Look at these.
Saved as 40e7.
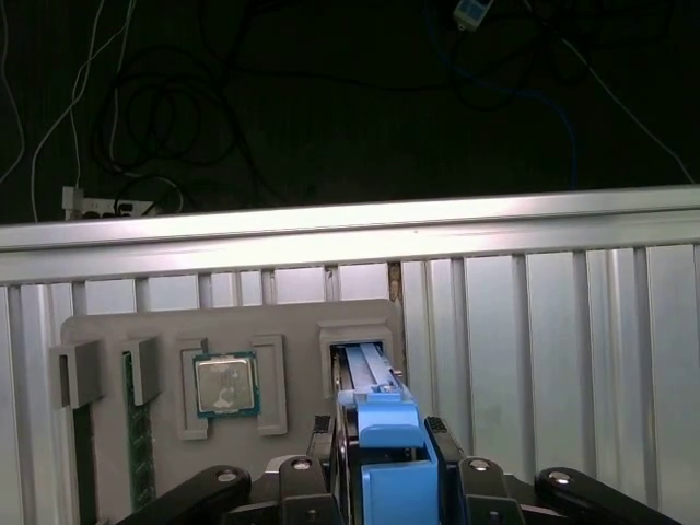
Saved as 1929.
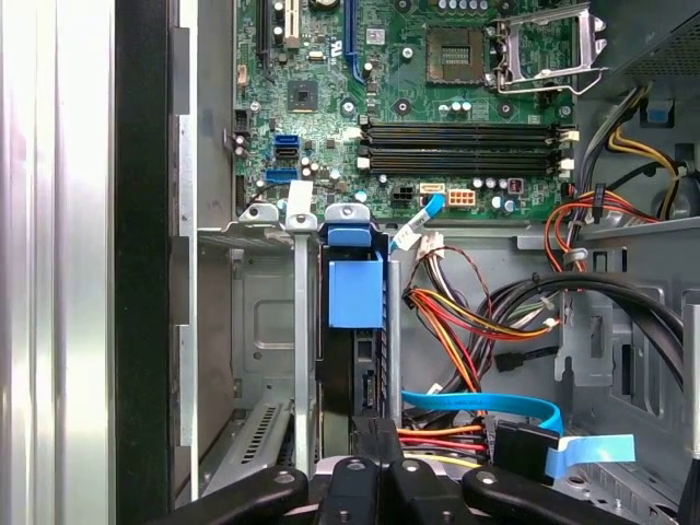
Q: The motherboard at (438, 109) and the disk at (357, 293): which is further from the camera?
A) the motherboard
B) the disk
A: A) the motherboard
